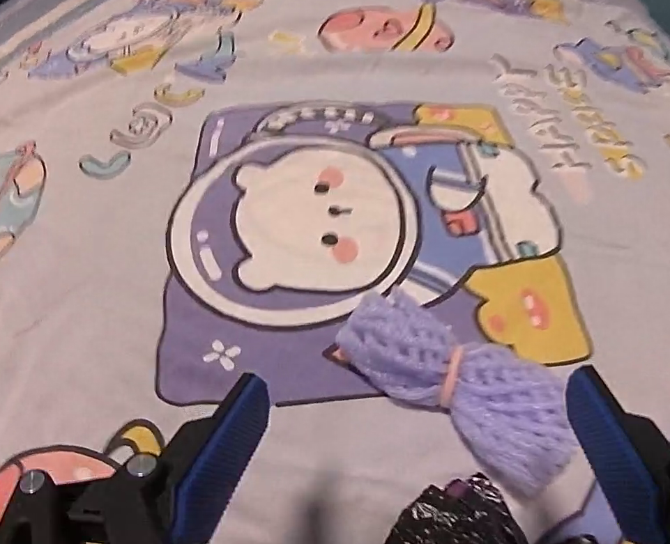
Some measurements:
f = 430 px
Input: Please report the distance between the lens and the point at (533, 210). Measure in cm.
Output: 27.5 cm
Input: The point at (560, 95) is how far from the camera? Measure in cm.
Output: 36.7 cm
Input: between the point at (439, 368) and the point at (301, 289) which is further from camera
Output: the point at (301, 289)
